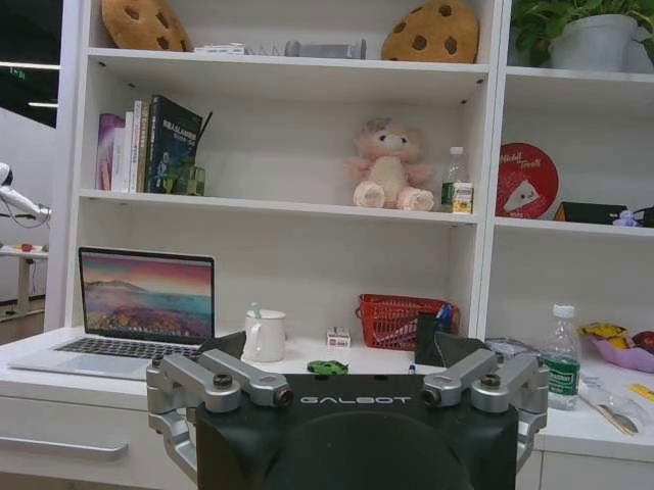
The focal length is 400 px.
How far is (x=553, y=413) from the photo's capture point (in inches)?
26.57

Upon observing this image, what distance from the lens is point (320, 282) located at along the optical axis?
117.9cm

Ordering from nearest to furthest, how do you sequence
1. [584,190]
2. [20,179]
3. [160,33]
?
[160,33] < [584,190] < [20,179]

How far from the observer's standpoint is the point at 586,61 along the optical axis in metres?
0.920

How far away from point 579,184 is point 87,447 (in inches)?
51.52

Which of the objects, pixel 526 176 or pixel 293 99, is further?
pixel 293 99

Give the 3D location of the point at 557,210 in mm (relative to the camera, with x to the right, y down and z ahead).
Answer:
(669, -109, 1131)

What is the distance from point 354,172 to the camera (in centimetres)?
105.8

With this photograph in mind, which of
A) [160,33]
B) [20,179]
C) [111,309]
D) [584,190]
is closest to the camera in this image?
[111,309]

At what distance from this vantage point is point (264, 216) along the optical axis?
3.890ft

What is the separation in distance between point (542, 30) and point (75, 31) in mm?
1327

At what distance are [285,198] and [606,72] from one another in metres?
0.839

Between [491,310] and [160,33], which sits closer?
[160,33]

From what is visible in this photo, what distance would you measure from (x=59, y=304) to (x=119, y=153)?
0.551m

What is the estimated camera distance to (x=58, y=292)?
123.0cm

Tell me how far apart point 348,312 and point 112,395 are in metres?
0.686

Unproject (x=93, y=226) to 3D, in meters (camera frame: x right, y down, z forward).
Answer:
(-0.598, -0.060, 1.039)

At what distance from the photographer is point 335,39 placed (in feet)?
3.812

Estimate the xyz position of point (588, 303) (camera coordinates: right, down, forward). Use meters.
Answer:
(0.764, 0.158, 1.141)

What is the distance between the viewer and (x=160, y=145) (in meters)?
1.034

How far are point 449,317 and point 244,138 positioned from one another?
2.500 ft

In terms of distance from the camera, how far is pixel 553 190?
106.1 centimetres

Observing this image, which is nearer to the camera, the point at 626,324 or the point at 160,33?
the point at 160,33
